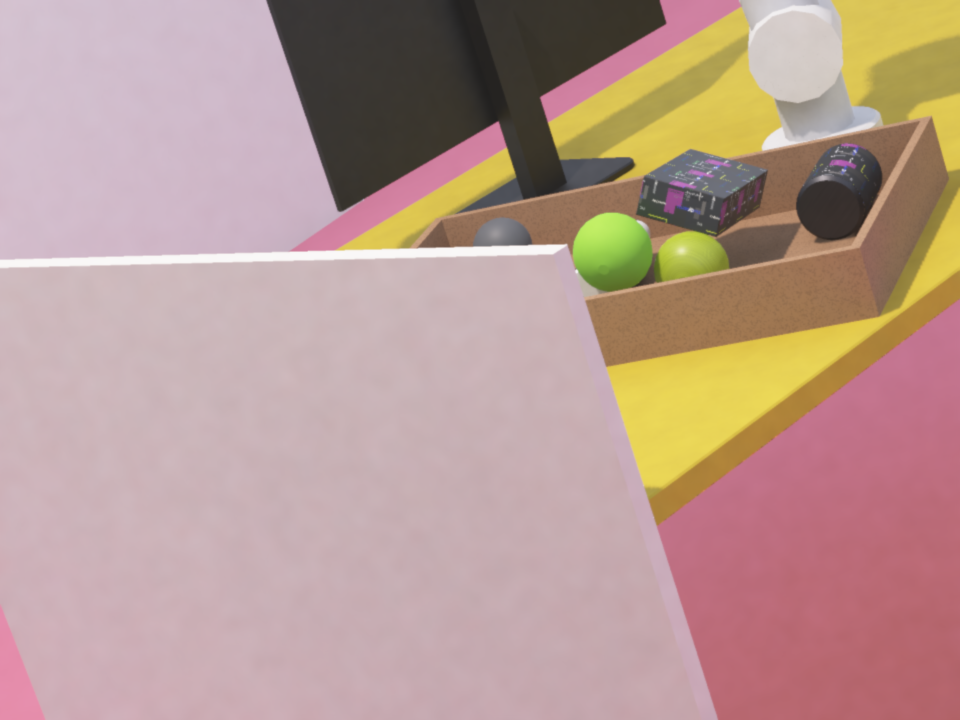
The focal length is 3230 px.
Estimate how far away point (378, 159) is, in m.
3.788
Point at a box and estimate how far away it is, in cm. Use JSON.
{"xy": [701, 192], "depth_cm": 336.4}
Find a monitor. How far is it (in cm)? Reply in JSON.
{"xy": [448, 83], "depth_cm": 386.4}
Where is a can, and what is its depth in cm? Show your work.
Position in the image: (839, 192)
Edge pixels: (810, 174), (868, 209)
Size in pixels = sqrt((868 - 810)**2 + (209 - 174)**2) = 68 px
Actual size ~ 7.1 cm
Distance = focal length * actual size / size in pixels = 3230 * 7.1 / 68 = 337.2 cm
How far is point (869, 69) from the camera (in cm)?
406.5
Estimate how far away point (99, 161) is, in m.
6.350
